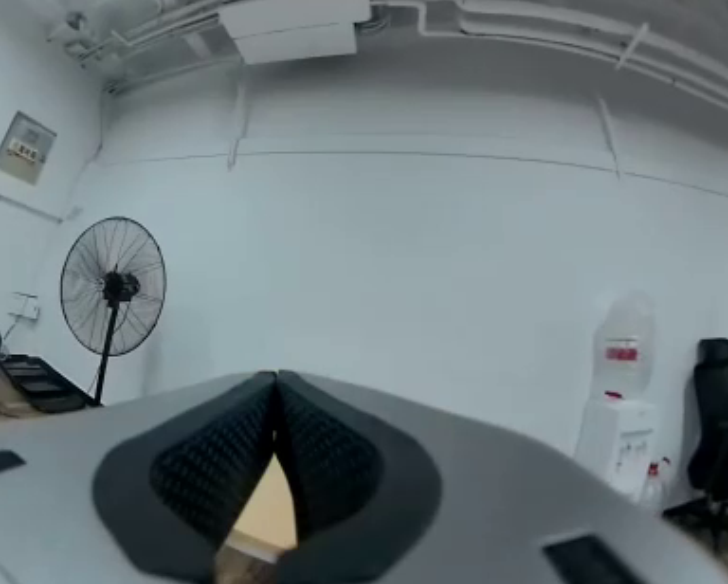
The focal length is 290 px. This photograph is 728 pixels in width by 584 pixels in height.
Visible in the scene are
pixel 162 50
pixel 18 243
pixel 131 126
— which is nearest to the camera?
pixel 18 243

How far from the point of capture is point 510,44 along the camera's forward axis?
5.569 feet

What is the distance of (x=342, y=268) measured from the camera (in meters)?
1.57

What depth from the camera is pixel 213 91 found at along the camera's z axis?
179.9 cm

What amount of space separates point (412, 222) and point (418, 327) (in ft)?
1.80

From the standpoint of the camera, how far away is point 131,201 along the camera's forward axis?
5.568 ft

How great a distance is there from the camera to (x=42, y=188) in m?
1.35

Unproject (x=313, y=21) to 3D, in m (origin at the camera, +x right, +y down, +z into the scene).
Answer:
(-0.194, -1.640, 1.276)

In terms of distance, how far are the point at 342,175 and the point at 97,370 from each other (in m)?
2.29

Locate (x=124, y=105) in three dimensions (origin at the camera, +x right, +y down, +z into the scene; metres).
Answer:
(-2.427, -1.921, 1.862)

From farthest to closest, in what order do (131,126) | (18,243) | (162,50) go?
(131,126)
(162,50)
(18,243)

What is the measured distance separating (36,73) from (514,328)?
13.039 ft

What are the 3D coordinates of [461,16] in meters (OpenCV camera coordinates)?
(0.686, -1.487, 1.219)

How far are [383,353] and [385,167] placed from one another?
1.04 m

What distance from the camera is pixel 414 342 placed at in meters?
1.50

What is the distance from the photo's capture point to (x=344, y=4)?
1.18 meters

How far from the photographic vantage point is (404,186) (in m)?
1.61

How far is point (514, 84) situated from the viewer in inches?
65.22

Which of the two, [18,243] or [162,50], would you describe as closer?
[18,243]

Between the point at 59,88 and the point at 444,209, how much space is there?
11.062ft

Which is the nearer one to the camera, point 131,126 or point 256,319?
point 256,319

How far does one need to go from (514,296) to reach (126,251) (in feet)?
6.90
